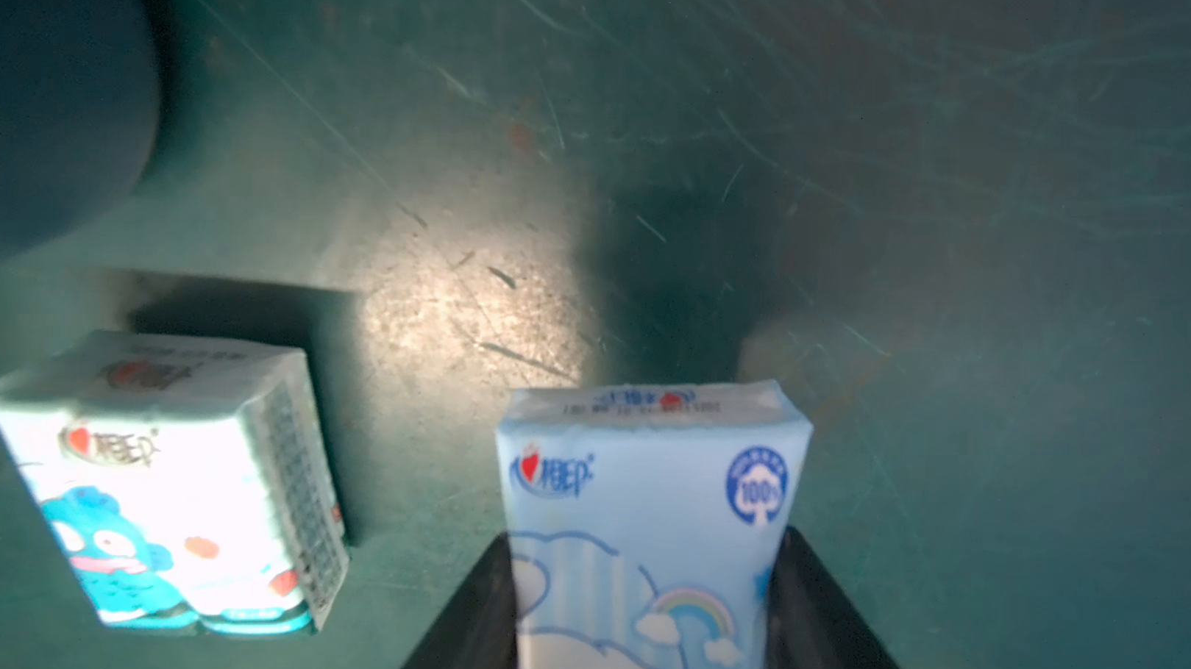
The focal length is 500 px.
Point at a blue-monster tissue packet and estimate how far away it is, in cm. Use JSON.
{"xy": [168, 478], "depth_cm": 10.8}
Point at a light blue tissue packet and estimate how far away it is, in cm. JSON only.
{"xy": [649, 516], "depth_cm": 7.5}
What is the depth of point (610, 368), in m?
0.13
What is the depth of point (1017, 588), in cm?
15.9
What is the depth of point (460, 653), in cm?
6.4
